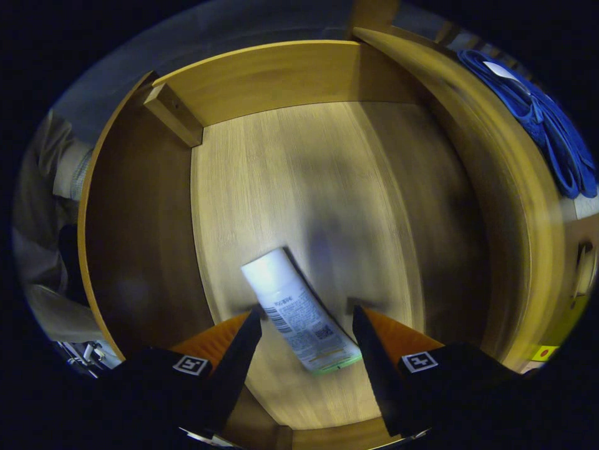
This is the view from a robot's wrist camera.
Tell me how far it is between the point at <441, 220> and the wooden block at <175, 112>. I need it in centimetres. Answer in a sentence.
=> A string stretched from the point at <441, 220> to the wooden block at <175, 112> would measure 28.7 cm.
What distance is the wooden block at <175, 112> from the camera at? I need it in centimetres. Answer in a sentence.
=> The camera sees the wooden block at <175, 112> at a depth of 13.8 cm.
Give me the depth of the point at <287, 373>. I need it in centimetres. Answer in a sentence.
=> The z-distance from the camera to the point at <287, 373> is 15.0 cm.
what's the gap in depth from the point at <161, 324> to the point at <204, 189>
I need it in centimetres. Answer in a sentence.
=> Relative to the camera, the point at <204, 189> is deeper than the point at <161, 324> by 8.8 cm.
